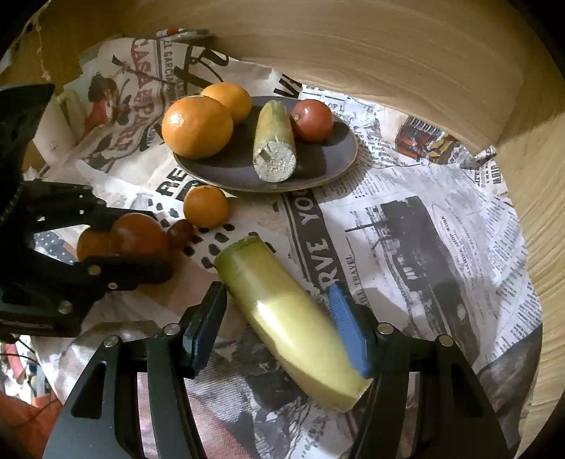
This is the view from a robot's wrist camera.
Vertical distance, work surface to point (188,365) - 55 mm
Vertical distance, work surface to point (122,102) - 41 mm
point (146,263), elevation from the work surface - 34 mm
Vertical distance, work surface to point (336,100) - 22 mm
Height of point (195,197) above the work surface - 23 mm
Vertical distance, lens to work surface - 132 mm
